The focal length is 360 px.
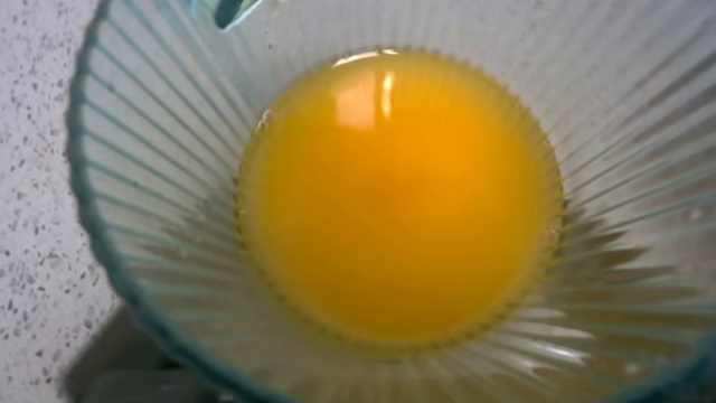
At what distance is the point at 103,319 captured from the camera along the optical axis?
0.457 ft

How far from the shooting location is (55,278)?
14.6 cm

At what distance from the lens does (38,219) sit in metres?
0.156

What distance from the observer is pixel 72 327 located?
0.139 meters

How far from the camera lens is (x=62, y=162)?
0.541 feet

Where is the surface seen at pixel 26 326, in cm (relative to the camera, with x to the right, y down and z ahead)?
(-12.7, 4.9, 14.0)

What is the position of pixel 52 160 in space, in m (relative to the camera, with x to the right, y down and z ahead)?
(-0.138, -0.018, 0.166)

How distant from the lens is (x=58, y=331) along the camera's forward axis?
13.9 cm

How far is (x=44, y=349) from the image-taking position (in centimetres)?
13.7

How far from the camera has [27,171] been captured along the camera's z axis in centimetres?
16.4
